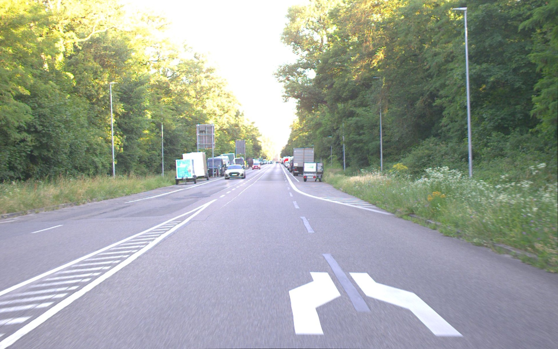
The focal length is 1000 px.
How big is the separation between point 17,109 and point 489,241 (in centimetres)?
3889

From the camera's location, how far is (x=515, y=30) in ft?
167

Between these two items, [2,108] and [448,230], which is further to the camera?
[2,108]

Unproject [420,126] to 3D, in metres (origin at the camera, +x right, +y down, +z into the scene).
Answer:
(10.91, -3.32, 75.61)

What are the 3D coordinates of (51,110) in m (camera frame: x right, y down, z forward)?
(-12.85, -3.45, 56.77)

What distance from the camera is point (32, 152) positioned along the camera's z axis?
53.9 m

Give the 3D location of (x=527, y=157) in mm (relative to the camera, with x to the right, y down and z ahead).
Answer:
(10391, -563, 41402)

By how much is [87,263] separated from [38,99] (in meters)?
40.6

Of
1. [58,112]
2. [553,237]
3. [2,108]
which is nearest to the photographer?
[553,237]

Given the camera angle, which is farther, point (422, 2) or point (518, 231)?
point (422, 2)

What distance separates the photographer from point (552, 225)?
15.2m

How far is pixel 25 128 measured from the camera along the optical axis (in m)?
54.7

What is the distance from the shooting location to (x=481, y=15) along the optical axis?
5033 centimetres

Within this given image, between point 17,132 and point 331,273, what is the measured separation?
129 feet

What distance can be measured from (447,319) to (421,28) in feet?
202

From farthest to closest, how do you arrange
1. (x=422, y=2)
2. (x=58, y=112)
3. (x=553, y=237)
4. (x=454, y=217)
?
1. (x=422, y=2)
2. (x=58, y=112)
3. (x=454, y=217)
4. (x=553, y=237)

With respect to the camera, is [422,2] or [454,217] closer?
[454,217]

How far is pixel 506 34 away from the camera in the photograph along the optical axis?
4989 centimetres

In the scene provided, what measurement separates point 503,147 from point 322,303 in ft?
126

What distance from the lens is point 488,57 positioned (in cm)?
5127

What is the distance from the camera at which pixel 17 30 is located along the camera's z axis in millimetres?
51282

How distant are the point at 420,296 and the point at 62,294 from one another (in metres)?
4.33

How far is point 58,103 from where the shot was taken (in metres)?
56.6
